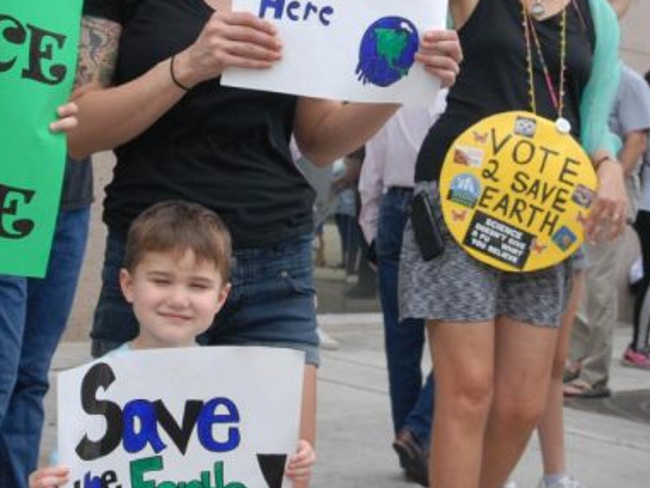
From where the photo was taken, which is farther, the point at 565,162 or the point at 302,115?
the point at 565,162

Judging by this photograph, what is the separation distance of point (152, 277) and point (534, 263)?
1558 millimetres

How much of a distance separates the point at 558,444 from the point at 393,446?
2.42ft

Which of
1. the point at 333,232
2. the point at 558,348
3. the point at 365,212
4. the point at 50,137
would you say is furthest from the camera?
the point at 333,232

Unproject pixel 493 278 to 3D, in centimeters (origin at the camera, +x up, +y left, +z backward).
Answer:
(-9, -44, -399)

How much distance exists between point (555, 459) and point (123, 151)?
2.84 m

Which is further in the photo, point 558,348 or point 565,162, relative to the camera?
point 558,348

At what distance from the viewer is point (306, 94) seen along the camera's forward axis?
277 cm

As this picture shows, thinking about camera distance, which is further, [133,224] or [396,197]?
[396,197]

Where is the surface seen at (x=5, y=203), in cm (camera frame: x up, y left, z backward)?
(7, 57, -268)

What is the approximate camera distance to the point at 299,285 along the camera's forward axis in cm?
288

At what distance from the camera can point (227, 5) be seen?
2.88 m

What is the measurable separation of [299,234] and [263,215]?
11 centimetres

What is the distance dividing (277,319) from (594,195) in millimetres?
1535

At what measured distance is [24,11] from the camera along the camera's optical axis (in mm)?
2671

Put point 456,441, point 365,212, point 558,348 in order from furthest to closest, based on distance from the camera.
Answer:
point 365,212 → point 558,348 → point 456,441

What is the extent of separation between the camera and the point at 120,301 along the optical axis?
2.86 metres

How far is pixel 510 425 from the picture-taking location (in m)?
4.04

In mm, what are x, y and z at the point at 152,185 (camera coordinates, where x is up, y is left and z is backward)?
(111, 325, -2829)

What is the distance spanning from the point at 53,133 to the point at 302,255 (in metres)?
0.53

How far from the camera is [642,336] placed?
396 inches

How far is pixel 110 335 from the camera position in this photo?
2877 mm

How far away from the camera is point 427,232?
4.02 meters
